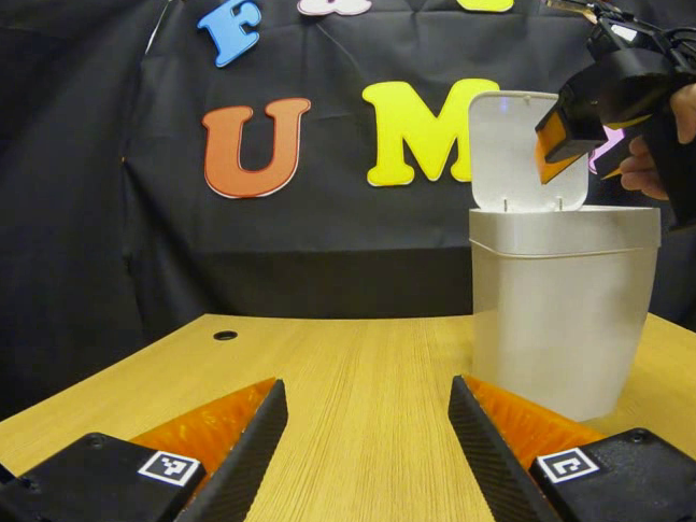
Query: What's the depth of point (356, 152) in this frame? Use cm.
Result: Around 75.5 cm
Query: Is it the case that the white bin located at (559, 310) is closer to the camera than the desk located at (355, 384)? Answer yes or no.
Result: Yes
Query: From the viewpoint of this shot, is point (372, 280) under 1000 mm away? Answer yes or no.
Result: Yes
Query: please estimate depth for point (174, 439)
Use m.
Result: Around 0.087 m
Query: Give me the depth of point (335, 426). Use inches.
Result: Around 14.0 in
